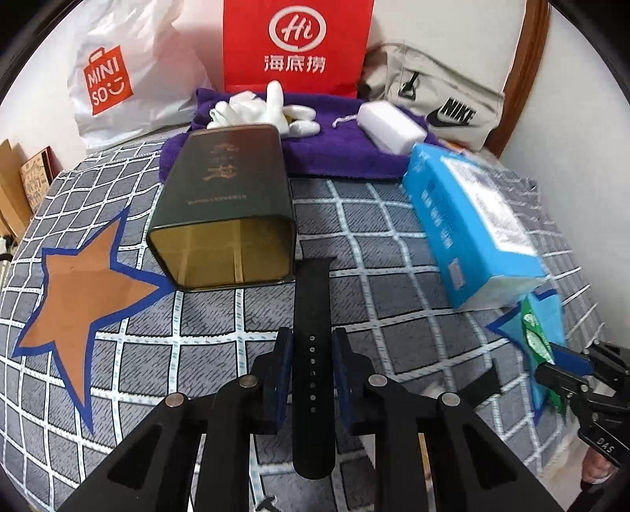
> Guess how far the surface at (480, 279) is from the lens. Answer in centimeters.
12.9 centimeters
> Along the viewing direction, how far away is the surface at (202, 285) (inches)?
5.8 inches
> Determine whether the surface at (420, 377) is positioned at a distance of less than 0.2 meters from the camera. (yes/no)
Yes
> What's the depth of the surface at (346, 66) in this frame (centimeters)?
28.0 centimeters
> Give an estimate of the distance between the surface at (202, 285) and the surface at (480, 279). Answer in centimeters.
18.1 centimeters
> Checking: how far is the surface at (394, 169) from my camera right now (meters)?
0.222 meters
